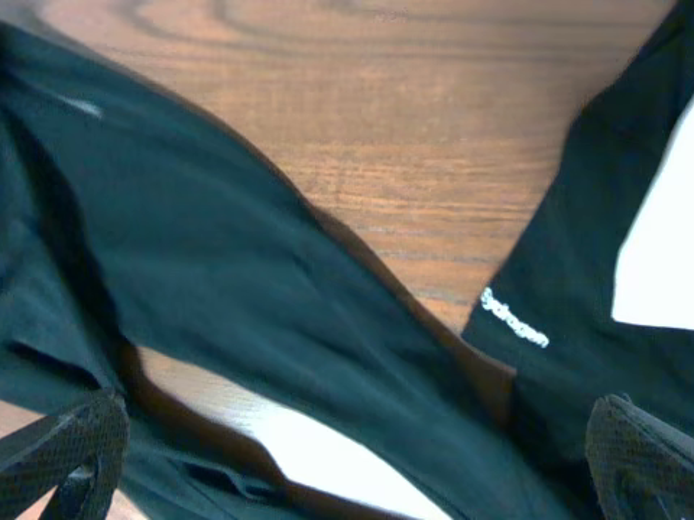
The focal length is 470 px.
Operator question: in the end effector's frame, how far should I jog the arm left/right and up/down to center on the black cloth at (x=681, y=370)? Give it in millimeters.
It's 185 millimeters to the right and 98 millimeters down in the gripper's frame.
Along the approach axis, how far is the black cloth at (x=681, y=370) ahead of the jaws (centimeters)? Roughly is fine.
That'd be 15 centimeters.
